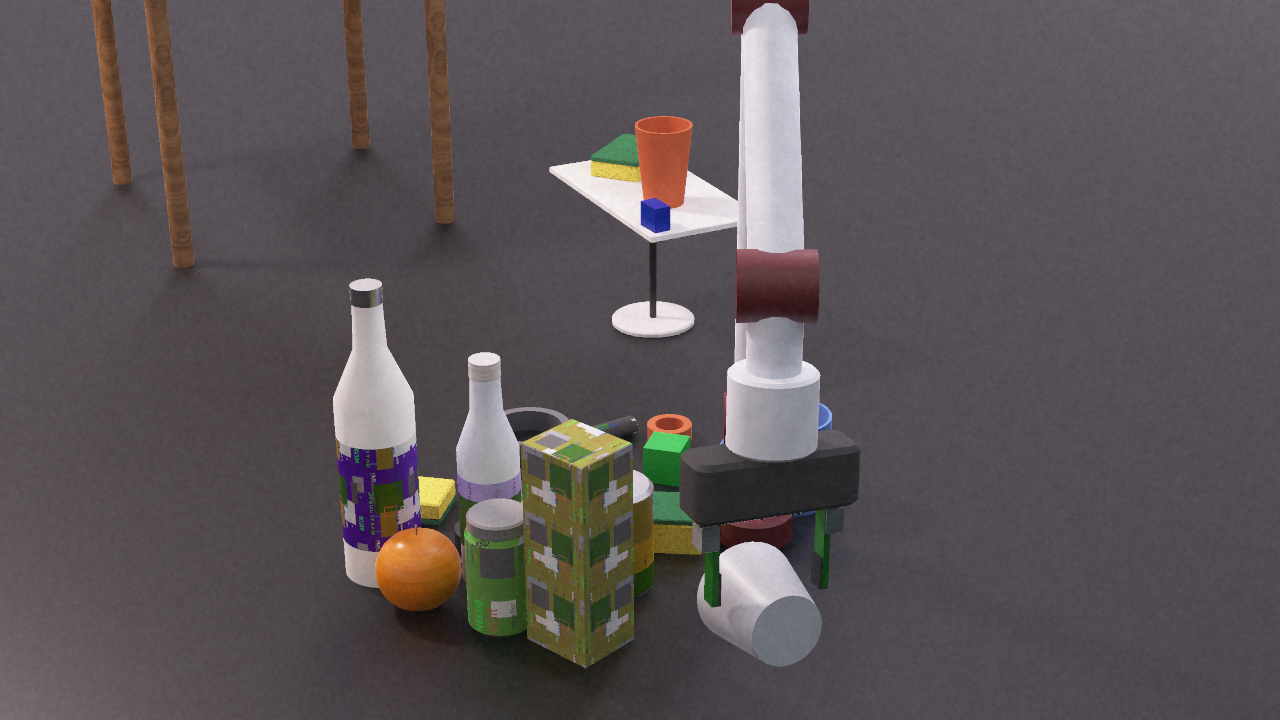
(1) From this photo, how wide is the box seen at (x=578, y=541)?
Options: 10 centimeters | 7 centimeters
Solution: 10 centimeters
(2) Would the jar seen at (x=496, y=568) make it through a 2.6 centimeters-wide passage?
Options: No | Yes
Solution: No
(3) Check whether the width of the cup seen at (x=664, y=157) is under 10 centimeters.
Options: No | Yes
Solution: Yes
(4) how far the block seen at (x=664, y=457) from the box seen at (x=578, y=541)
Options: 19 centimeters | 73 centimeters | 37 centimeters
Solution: 37 centimeters
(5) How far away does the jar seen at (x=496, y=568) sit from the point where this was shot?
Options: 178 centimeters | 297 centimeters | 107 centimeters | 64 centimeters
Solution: 178 centimeters
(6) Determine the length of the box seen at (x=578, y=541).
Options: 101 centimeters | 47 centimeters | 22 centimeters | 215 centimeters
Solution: 22 centimeters
